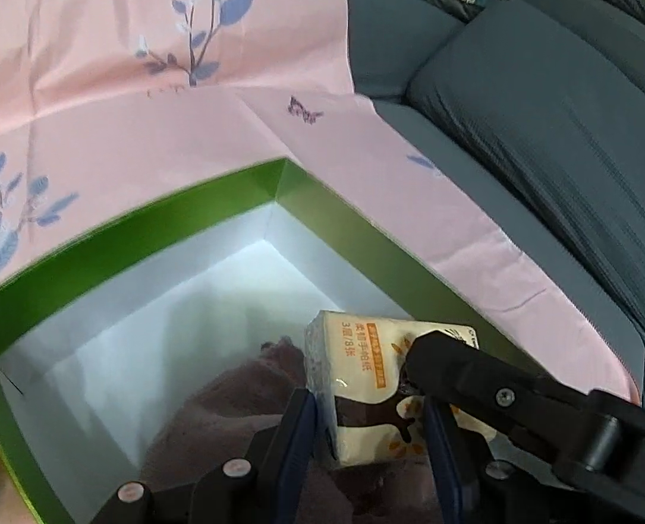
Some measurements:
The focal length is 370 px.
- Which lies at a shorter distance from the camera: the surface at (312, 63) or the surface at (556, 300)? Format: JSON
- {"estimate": "surface at (556, 300)"}
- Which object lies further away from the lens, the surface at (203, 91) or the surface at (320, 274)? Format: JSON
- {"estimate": "surface at (203, 91)"}
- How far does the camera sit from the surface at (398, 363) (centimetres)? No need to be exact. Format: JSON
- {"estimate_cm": 11}
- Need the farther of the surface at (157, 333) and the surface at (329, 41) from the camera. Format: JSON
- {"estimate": "surface at (329, 41)"}
